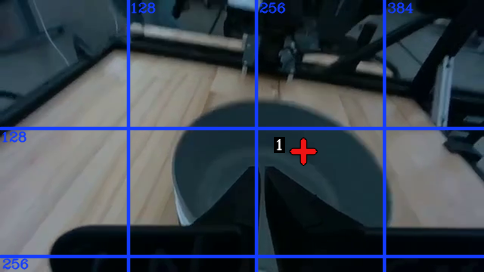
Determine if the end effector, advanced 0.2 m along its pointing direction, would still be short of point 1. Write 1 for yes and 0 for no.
0
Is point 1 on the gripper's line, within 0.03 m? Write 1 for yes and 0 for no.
0
